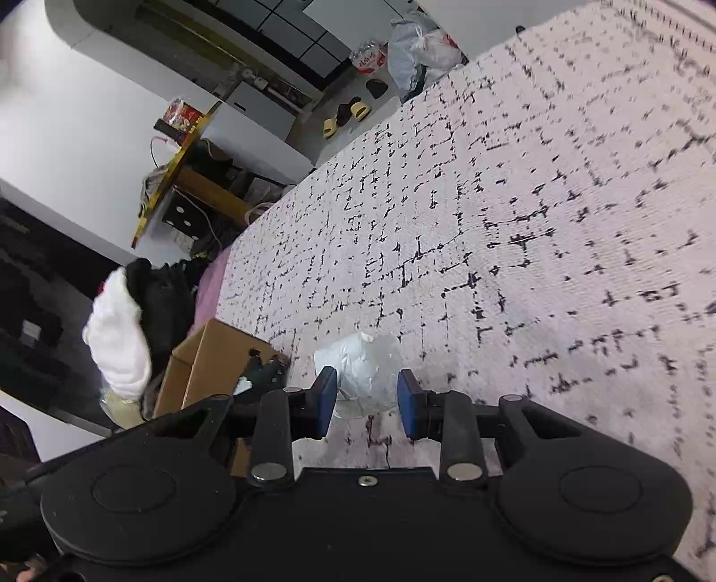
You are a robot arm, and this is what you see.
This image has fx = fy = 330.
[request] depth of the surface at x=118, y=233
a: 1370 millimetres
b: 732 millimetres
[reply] a
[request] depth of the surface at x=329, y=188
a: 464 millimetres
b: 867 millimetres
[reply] a
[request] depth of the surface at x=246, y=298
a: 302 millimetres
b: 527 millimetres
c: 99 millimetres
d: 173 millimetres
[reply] b
